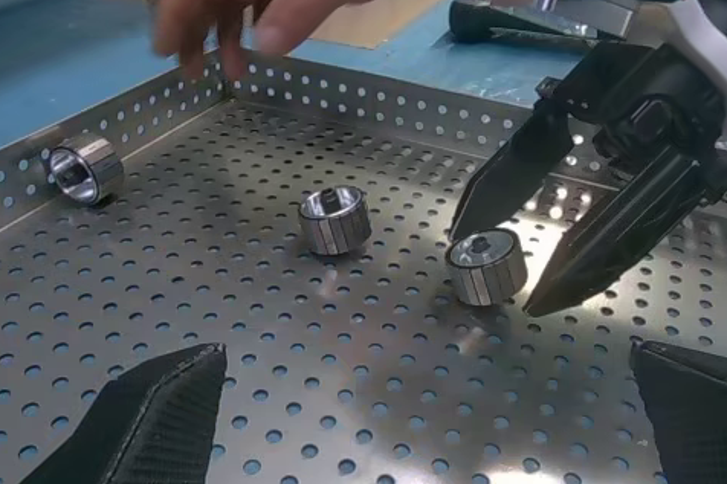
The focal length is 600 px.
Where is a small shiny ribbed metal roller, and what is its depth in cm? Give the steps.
Location: (486, 261)
Opposite edges: (450, 278), (522, 258)
Size in pixels = sqrt((522 - 450)^2 + (278 - 258)^2) = 75 px
Real size: about 3.3 cm
Depth = focal length * real size / size in pixels = 600 * 3.3 / 75 = 26.4 cm
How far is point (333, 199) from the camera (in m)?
0.300
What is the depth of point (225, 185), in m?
0.356
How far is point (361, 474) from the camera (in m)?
0.207
